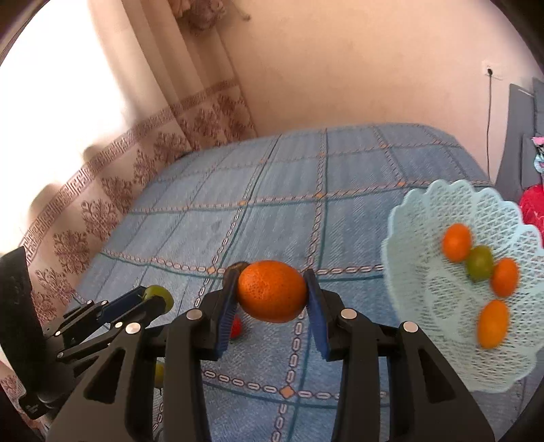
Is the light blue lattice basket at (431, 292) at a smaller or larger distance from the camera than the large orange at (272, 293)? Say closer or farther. farther
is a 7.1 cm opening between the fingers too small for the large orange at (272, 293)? nope
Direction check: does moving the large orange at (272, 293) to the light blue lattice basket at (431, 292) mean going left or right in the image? right
